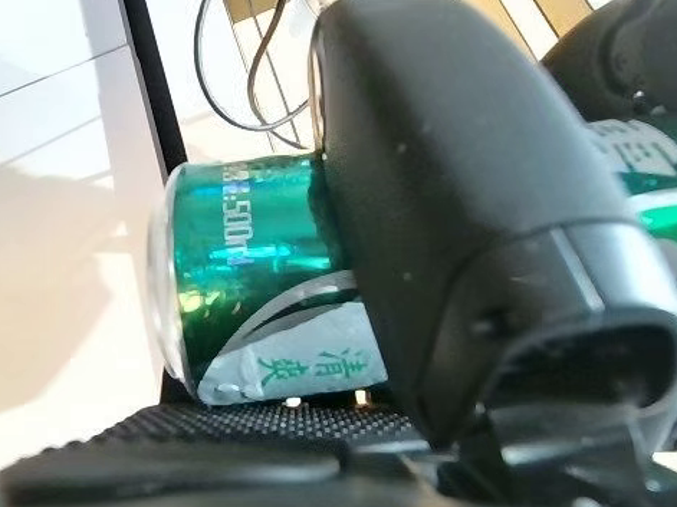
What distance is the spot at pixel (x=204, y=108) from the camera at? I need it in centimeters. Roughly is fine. 33 centimeters
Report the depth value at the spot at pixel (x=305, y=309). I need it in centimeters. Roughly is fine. 7 centimeters
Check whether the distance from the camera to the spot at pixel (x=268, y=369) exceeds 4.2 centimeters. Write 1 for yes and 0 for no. 1
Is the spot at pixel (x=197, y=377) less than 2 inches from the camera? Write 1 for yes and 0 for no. 0
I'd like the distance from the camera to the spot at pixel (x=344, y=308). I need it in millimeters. 75 millimeters
